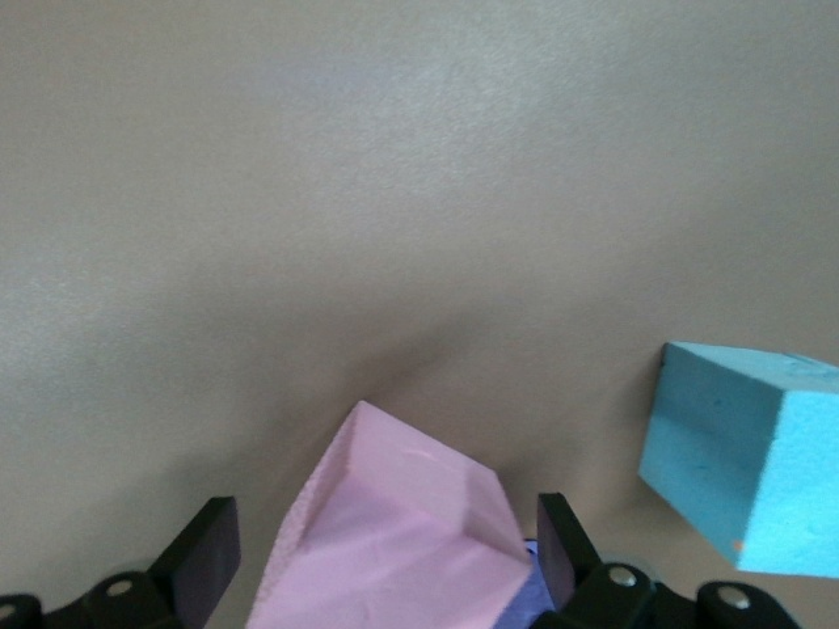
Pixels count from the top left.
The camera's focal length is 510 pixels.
Q1. In which direction and by how much should the end effector translate sideways to align with the pink block near <400, 536>?
A1. 5 millimetres right

